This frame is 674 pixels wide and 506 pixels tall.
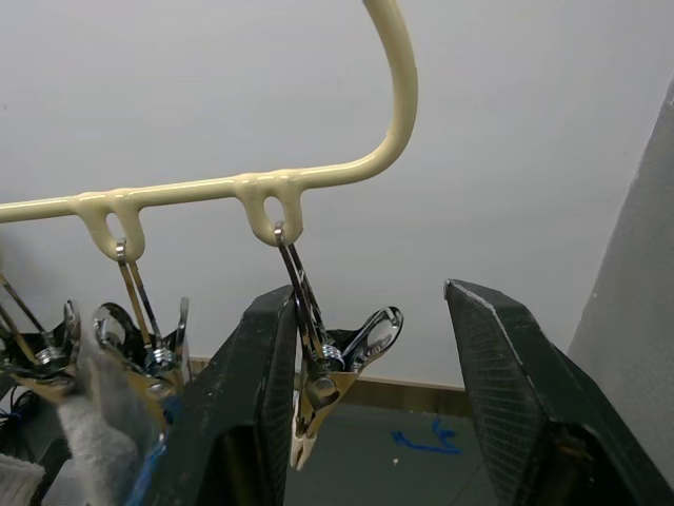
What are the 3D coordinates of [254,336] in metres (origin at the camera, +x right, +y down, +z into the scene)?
(-0.016, 0.015, 0.075)

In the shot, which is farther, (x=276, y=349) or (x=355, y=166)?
(x=355, y=166)

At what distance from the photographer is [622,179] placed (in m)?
0.627

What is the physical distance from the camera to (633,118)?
1.909ft

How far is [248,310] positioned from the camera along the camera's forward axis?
0.086 m

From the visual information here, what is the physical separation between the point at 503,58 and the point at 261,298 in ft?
1.919

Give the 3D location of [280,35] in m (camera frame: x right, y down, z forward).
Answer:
(-0.081, -0.295, 0.553)

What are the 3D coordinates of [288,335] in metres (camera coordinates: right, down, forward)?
(-0.011, 0.017, 0.086)

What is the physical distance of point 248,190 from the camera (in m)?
0.114

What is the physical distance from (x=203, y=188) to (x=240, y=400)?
0.237 ft

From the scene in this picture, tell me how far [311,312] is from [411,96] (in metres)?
0.068

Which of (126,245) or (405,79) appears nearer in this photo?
(405,79)

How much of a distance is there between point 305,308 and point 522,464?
0.075 m

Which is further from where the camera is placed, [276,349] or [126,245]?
[126,245]

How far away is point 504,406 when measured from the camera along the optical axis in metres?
0.071

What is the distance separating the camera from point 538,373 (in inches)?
2.57

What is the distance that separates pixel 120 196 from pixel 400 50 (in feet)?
0.293

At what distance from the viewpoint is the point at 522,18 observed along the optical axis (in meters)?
0.525

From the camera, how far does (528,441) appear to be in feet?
0.207

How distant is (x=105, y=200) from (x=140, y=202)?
1.1 cm

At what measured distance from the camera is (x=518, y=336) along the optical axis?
0.072 metres
